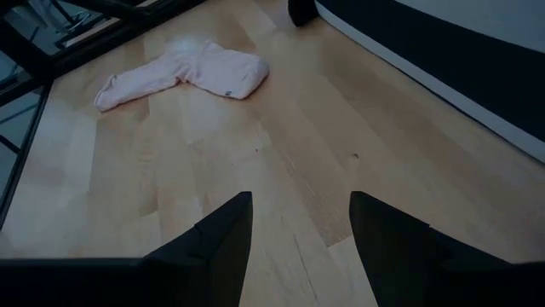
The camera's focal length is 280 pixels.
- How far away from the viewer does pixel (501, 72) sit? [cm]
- 16.2 cm
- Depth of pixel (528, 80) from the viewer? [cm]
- 15.0 cm
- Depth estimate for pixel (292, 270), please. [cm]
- 20.0 cm
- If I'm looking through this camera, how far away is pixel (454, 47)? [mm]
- 179 mm
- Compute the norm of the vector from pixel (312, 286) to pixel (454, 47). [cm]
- 18.5 cm
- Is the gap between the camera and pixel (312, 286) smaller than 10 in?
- yes
